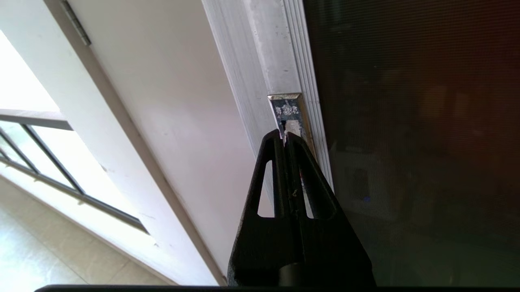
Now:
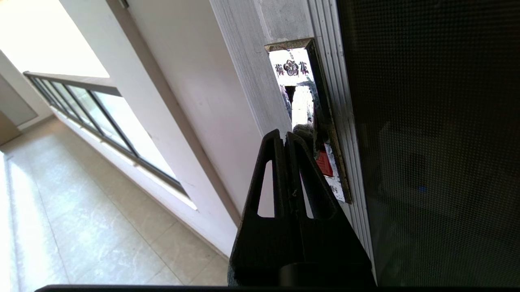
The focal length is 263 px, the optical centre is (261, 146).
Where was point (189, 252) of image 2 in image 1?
out of view
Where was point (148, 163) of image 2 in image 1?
[96, 199]
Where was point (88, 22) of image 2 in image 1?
[40, 56]
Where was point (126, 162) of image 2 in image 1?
[68, 201]
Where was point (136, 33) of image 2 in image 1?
[98, 68]
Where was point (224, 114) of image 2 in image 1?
[190, 143]
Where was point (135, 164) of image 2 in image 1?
[79, 202]
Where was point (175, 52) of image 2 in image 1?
[141, 87]
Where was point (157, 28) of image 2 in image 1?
[122, 65]
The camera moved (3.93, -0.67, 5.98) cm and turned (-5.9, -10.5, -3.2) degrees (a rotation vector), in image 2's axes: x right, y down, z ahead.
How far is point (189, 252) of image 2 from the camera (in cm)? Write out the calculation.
Same point in image 1: out of view, so can't triangulate
Estimated depth ≈ 201.1 cm
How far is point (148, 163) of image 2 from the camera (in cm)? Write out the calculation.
Same point in image 1: (96, 199)
Lens distortion: small
Corrected for the turn = (96, 199) rotated by (5.9, 10.5, 3.2) degrees = (157, 161)
Shift in x = 157 - 148 = 9 px, too small to triangulate
Estimated depth ≈ 220.8 cm
